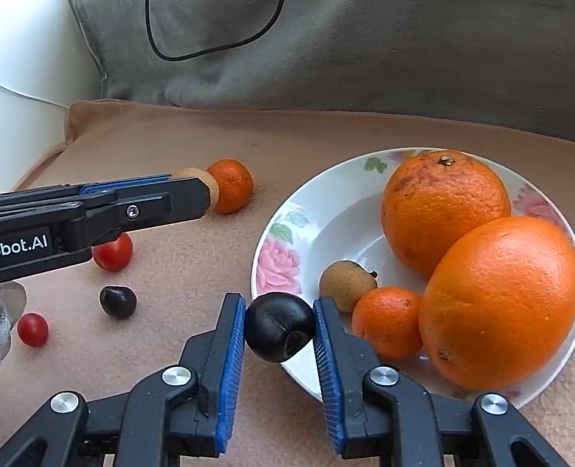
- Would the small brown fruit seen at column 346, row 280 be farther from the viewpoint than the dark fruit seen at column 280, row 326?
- Yep.
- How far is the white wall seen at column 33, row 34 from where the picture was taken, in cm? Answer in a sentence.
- From the viewpoint of this photo, the white wall seen at column 33, row 34 is 34.5 centimetres away.
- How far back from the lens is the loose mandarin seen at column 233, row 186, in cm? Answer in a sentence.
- Looking through the camera, the loose mandarin seen at column 233, row 186 is about 25.9 centimetres away.
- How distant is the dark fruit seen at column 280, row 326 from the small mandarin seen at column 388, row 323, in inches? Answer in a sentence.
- Measured point to point, the small mandarin seen at column 388, row 323 and the dark fruit seen at column 280, row 326 are 2.4 inches apart.
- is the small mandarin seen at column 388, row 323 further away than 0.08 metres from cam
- Yep.
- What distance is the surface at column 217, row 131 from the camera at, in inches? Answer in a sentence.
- The surface at column 217, row 131 is at a depth of 14.2 inches.
